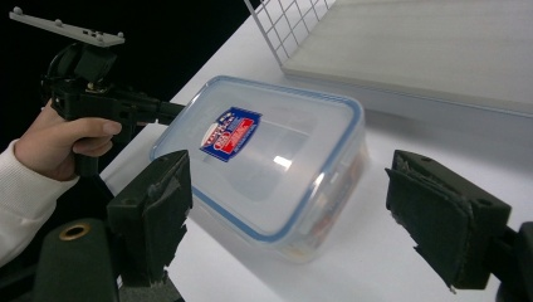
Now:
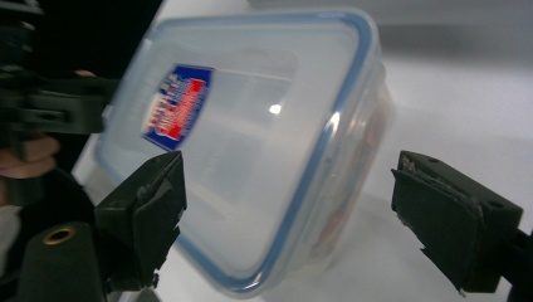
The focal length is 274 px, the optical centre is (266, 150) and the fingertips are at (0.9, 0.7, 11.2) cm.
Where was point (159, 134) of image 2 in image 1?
[215, 148]
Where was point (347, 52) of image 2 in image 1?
[345, 121]
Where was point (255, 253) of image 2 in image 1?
[275, 224]
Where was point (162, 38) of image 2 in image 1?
[219, 87]
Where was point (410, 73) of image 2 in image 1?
[382, 140]
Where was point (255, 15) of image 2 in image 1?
[289, 88]
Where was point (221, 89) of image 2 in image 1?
[264, 130]
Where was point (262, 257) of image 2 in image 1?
[279, 228]
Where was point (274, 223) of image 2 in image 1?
[289, 211]
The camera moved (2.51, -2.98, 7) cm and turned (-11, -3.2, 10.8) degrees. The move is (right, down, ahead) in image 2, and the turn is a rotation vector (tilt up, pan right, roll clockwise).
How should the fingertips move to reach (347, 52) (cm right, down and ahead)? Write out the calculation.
Same point in image 1: (345, 121)
Lens distortion: small
Corrected for the turn = (345, 121) rotated by (11, 3.2, -10.8) degrees = (353, 48)
Parallax in x = 353 - 347 = 6 px, too small to triangulate
Estimated depth ≈ 10.4 cm
Right of the camera = (x - centre x) * depth / focal length = (347 - 266) * 10.4 / 274 = 3.1 cm
Down from the camera = (y - centre y) * depth / focal length = (52 - 150) * 10.4 / 274 = -3.7 cm
From the fingertips = (right, down, depth) - fingertips = (3.1, -3.7, 10.4) - (0.9, 0.7, 11.2) = (2.2, -4.4, -0.8) cm
Between the fingers? no
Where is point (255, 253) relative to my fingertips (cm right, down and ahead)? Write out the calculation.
Same point in image 1: (275, 224)
Lens distortion: small
Corrected for the turn = (275, 224) rotated by (11, 3.2, -10.8) degrees = (298, 166)
Parallax in y = 166 - 253 = -87 px
Pixels from centre = 166 - 150 = 16 px
Depth = (focal length * move down - pixels from centre * move ahead) / parallax = (274 * (-2.98) - 16 * 7) / (-87) = (-816.52 - 112) / (-87) = -928.52 / (-87) = 10.7 cm
Right of the camera = (x - centre x) * depth / focal length = (255 - 266) * 10.7 / 274 = -0.4 cm
Down from the camera = (y - centre y) * depth / focal length = (253 - 150) * 10.7 / 274 = 4.0 cm
From the fingertips = (right, down, depth) - fingertips = (-0.4, 4.0, 10.7) - (0.9, 0.7, 11.2) = (-1.3, 3.3, -0.5) cm
Between the fingers? no
